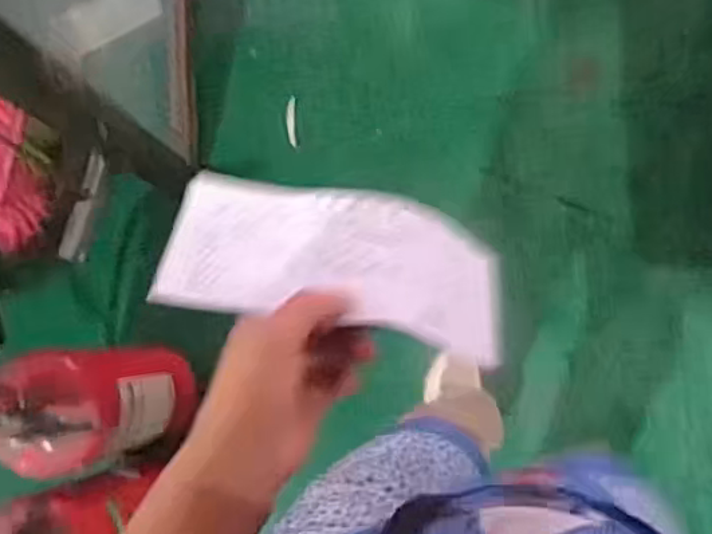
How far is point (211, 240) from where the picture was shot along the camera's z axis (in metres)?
0.478

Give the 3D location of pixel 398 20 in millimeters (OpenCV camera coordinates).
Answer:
(79, -455, 1465)

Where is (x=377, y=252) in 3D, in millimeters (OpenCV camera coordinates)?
(13, -8, 476)

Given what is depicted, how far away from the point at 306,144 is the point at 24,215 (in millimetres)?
511

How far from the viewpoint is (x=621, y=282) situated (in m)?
1.363

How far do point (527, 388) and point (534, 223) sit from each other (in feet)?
0.955

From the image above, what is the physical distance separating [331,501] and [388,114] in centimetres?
97.1

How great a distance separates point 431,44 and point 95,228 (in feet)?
2.330

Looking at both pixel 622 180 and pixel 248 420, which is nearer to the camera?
pixel 248 420

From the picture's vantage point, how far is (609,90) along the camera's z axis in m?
1.458

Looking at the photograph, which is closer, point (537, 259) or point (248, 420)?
point (248, 420)

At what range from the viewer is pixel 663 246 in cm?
146.4

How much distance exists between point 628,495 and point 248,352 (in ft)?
1.684

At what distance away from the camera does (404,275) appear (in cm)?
46.5

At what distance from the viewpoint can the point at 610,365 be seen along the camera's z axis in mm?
1366

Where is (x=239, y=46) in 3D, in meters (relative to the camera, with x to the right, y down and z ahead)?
(-0.221, -0.417, 1.491)

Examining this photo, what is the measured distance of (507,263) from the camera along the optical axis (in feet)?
4.642

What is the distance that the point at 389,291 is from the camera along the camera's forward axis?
46.1 cm

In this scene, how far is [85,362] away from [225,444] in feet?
2.288

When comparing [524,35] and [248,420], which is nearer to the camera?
[248,420]

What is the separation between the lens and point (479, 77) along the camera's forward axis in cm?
148.4
